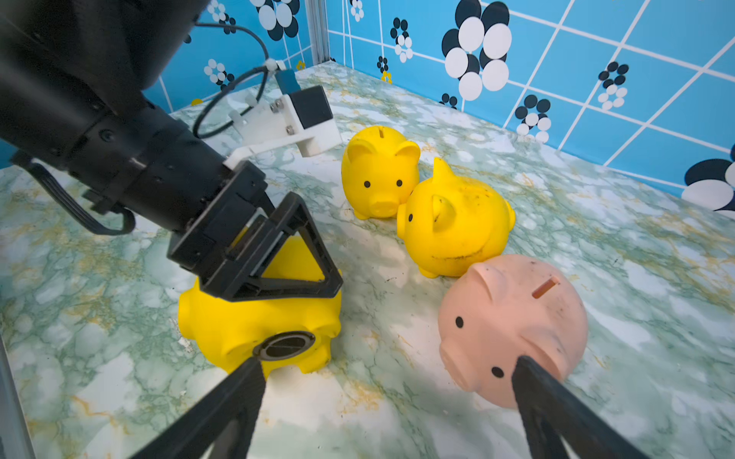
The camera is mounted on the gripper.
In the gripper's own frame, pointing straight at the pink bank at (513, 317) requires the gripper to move down.
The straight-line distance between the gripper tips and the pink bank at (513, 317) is 11.7 cm.
